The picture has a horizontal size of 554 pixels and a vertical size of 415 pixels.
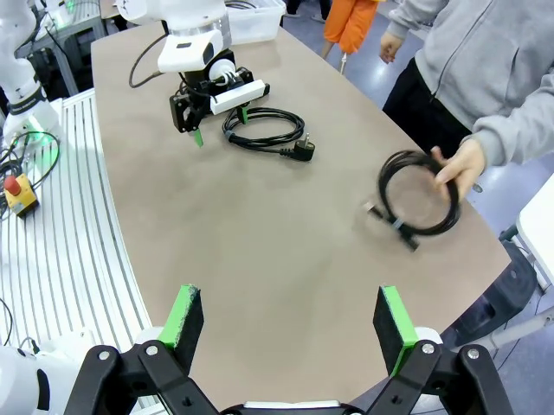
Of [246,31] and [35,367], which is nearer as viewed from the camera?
[35,367]

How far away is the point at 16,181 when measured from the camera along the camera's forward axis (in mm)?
565

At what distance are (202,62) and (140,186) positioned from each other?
0.841 feet

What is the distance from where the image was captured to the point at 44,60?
1.797 m

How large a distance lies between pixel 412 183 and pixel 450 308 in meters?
0.245

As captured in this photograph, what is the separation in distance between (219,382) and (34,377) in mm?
260

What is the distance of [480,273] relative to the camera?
1.528 feet

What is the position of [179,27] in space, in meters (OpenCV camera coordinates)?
(-0.133, -0.254, 0.356)

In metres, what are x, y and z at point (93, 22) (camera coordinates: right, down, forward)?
(-1.110, -1.166, 1.393)

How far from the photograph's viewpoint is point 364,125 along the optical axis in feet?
2.092

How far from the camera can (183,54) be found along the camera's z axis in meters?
0.354

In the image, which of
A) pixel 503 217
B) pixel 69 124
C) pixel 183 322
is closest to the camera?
pixel 183 322

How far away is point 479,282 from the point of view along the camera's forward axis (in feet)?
1.498

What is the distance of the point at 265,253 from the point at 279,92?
40.4cm

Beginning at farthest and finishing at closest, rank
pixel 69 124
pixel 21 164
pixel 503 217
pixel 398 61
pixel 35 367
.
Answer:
pixel 398 61 → pixel 503 217 → pixel 69 124 → pixel 21 164 → pixel 35 367

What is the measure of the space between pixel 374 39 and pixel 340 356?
10.907 feet

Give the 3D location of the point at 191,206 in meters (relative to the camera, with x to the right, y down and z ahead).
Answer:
(-0.141, -0.015, 0.499)

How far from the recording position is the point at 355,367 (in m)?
0.380

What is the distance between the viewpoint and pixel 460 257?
48.1cm

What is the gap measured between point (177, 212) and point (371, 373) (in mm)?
380

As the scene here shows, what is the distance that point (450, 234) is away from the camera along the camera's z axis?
1.652ft

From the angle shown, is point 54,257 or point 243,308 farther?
point 54,257

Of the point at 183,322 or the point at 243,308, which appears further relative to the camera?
the point at 243,308
